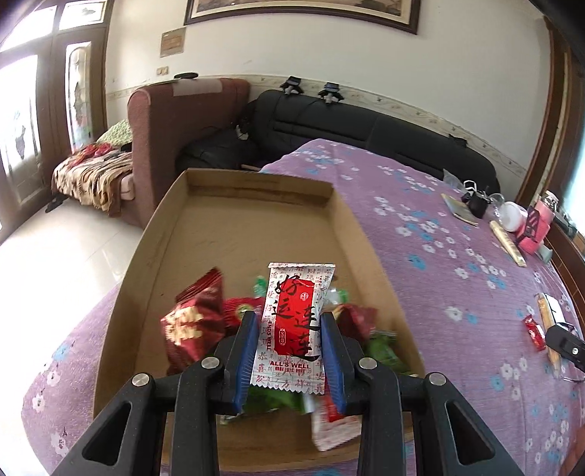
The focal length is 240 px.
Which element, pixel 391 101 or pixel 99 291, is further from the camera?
pixel 391 101

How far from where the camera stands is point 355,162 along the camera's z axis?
1.824 ft

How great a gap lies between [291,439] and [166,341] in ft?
0.32

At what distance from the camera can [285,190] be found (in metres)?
0.31

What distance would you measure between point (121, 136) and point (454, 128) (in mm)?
2752

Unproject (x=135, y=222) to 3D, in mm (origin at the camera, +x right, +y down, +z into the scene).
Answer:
(-1009, -117, 1281)

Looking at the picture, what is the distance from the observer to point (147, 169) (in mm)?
1034

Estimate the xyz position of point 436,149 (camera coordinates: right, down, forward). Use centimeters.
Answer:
(93.3, -59.4, 124.5)

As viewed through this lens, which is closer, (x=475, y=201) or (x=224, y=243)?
(x=224, y=243)

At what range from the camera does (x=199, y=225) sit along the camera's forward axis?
0.25m

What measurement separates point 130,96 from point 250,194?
111.8 centimetres

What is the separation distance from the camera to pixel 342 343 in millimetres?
89

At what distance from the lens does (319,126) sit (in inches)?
54.00

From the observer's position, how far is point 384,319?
0.591 ft

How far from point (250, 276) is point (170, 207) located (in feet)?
0.40

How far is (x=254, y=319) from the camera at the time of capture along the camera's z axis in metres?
0.11

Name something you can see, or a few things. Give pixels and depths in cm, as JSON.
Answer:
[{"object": "brown armchair", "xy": [176, 141], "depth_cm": 110.7}, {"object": "shallow cardboard box", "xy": [229, 218], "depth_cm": 26.9}, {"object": "black sofa", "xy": [367, 134], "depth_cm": 132.4}]

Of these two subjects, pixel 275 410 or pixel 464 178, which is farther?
pixel 464 178
